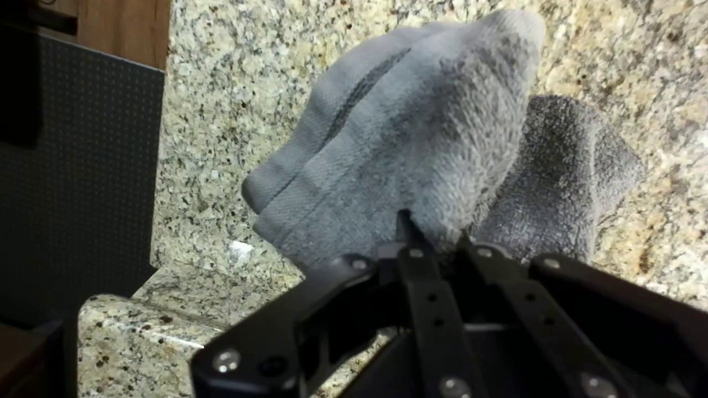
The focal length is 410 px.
The camera's distance to point x=589, y=371 comes out to 7 cm.
The camera is separated from point x=251, y=72 by 38 cm.
Of point x=42, y=34 and point x=576, y=382, the one farther from the camera is point x=42, y=34.
Straight-line distance, point x=587, y=25 to point x=12, y=186: 187 cm.
The camera's distance to point x=12, y=186 comes out to 150 cm.
Looking through the camera, point x=587, y=25 is about 34 cm away.
The camera's distance to point x=514, y=36 comes out to 14 cm.
